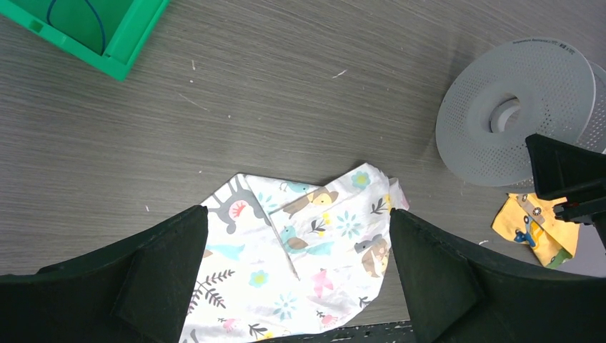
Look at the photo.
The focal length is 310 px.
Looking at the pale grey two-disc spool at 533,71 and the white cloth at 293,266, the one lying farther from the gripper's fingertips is the pale grey two-disc spool.
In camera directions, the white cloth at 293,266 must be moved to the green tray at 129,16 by 14.2 centimeters left, 26.3 centimeters up and 13.7 centimeters back.
